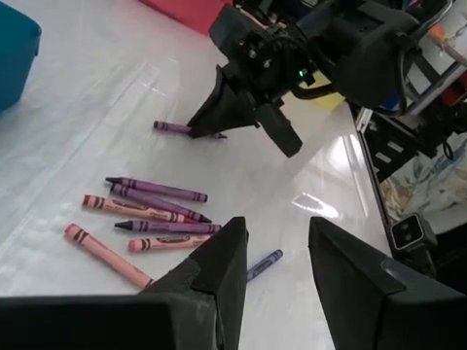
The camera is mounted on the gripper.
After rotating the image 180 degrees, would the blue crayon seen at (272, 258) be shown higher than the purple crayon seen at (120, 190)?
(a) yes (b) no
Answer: (a)
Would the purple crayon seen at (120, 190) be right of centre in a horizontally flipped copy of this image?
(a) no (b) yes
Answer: (b)
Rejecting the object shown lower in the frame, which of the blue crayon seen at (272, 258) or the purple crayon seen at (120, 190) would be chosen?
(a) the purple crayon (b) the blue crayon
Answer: (a)
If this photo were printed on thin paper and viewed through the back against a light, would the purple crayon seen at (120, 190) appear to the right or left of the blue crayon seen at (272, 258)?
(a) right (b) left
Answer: (a)
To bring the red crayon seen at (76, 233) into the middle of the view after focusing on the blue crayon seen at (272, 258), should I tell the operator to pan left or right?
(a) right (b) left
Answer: (b)
